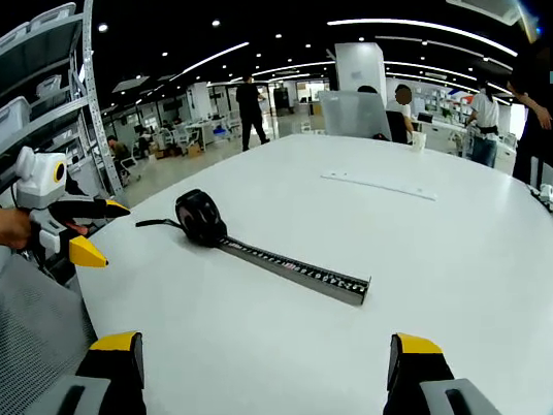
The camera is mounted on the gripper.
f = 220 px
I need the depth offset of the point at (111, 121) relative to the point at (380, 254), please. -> 14.3 ft
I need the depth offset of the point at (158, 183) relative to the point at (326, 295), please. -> 9.5 ft
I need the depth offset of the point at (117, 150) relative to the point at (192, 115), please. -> -4.9 ft
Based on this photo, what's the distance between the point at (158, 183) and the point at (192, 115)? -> 10.6 ft
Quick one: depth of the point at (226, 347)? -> 0.6 ft
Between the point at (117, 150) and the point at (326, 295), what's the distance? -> 18.0 ft
